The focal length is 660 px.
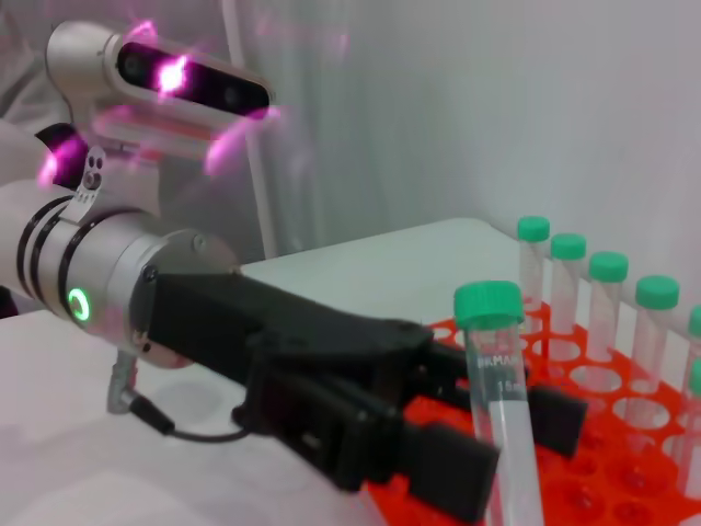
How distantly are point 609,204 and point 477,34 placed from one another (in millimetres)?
237

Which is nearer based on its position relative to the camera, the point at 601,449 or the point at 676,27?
the point at 601,449

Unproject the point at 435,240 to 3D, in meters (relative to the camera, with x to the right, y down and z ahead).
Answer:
(0.086, -0.027, 0.732)

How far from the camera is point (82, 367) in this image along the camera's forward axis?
0.543 metres

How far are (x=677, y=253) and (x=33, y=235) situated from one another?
1.528ft

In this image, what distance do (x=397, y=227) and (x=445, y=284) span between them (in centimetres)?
34.5

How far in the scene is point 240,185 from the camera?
1527 millimetres

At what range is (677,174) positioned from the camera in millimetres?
512

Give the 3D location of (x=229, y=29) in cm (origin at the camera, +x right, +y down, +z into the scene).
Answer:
(-27.7, -50.9, 144.2)

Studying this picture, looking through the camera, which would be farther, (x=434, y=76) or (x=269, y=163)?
(x=269, y=163)

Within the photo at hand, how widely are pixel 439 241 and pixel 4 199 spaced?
19.82 inches

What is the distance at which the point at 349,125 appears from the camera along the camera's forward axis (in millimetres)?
1041

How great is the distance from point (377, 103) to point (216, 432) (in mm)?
602

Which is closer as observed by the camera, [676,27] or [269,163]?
[676,27]

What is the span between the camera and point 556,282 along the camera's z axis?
0.433 m

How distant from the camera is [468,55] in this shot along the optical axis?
2.357ft

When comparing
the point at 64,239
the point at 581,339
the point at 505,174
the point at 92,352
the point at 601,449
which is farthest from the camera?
the point at 505,174

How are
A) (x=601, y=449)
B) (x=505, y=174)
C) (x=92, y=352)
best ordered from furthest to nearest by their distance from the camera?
(x=505, y=174), (x=92, y=352), (x=601, y=449)

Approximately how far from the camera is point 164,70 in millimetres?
232

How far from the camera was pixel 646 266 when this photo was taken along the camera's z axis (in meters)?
0.564

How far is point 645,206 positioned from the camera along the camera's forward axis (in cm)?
54.9

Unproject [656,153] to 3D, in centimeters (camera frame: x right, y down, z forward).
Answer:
(23.4, -8.7, 52.5)

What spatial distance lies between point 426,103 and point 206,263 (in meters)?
0.620
